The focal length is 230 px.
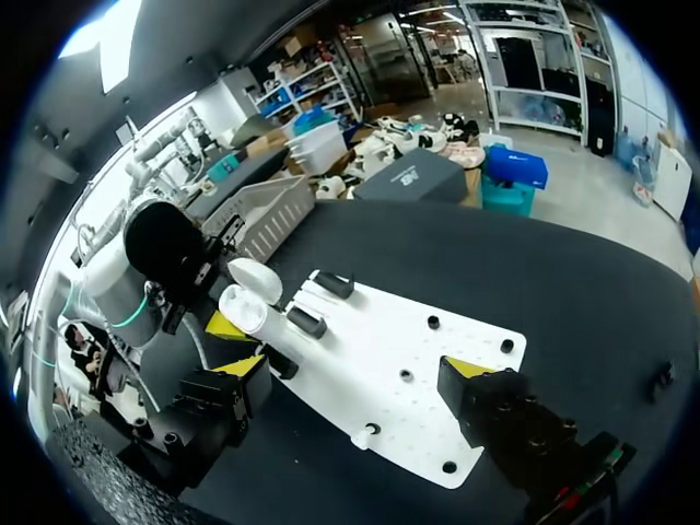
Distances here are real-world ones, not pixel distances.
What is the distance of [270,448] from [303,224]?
16.42 inches

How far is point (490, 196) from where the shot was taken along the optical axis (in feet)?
3.107

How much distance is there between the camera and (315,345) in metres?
0.266

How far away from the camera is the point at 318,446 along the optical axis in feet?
0.625

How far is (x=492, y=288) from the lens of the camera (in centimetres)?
22.9

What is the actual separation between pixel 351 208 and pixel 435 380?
0.352 metres

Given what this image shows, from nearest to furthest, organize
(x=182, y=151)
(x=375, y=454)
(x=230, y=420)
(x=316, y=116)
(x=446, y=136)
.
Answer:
(x=230, y=420) → (x=375, y=454) → (x=446, y=136) → (x=182, y=151) → (x=316, y=116)

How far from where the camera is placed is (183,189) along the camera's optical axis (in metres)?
2.442

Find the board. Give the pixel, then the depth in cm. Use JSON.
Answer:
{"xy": [405, 362], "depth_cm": 21.2}

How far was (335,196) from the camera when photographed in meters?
0.974

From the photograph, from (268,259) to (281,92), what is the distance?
439.4 cm

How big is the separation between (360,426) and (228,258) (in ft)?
0.645

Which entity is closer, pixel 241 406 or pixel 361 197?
pixel 241 406

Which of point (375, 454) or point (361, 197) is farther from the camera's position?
point (361, 197)

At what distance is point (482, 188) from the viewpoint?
100.0 centimetres

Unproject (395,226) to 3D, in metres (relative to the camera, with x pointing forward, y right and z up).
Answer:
(0.356, 0.064, 0.075)

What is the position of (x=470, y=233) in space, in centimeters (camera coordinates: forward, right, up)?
(28.8, 16.1, 5.7)

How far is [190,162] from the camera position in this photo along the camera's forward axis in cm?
147.0
